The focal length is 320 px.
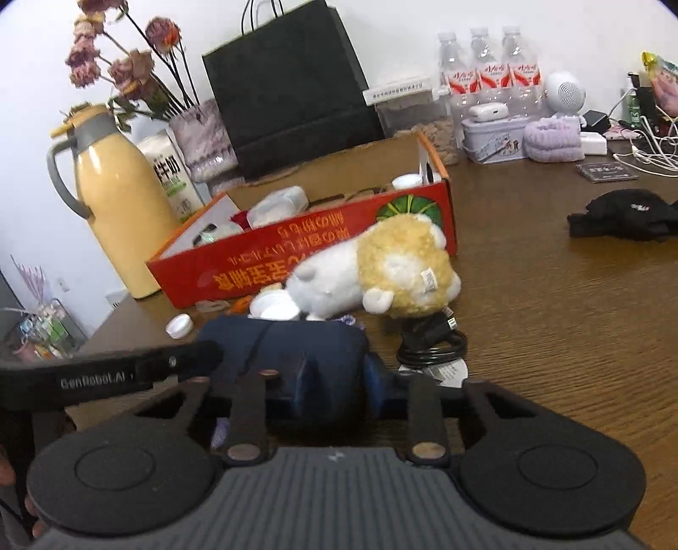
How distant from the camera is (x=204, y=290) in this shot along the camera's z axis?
12.61 inches

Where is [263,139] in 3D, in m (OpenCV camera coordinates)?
(-0.130, -0.247, 0.489)

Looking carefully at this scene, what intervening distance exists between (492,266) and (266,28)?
1.558ft

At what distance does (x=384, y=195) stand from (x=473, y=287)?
9.7 centimetres

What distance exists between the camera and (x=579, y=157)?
331 mm

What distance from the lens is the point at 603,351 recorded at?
5.32 inches

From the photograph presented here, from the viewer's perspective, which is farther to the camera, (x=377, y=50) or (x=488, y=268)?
(x=377, y=50)

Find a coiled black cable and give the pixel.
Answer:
(432,343)

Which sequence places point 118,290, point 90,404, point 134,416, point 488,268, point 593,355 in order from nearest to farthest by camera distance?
point 134,416, point 593,355, point 488,268, point 90,404, point 118,290

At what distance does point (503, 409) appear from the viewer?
7.3 cm

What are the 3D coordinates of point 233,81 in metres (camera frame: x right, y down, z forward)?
(-0.179, -0.342, 0.433)

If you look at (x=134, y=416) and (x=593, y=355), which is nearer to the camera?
(x=134, y=416)

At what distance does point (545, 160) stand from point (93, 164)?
25.18 inches

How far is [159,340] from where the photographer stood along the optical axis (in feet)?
1.015

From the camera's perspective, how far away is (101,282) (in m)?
1.016

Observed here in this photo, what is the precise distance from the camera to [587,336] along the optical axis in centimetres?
14.8

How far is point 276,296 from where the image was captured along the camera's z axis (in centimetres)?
24.9

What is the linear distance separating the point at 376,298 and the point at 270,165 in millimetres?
435
